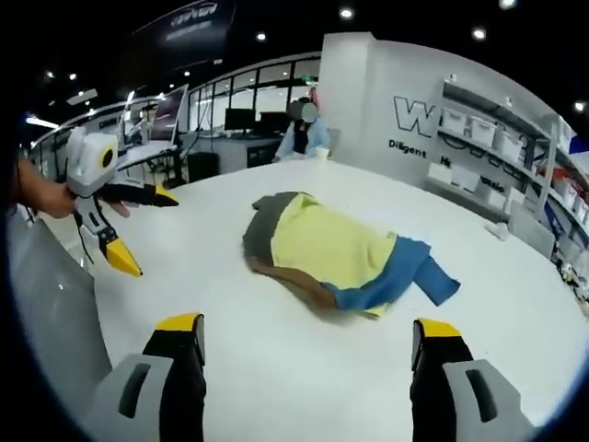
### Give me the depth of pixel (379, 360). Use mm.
It's roughly 168 millimetres from the lens.

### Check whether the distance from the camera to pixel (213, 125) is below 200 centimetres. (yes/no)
no

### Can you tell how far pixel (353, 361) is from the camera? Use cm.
Looks like 16.9 centimetres.

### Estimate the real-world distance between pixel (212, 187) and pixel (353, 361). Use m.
It's about 0.583 metres.

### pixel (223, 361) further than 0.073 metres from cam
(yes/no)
yes

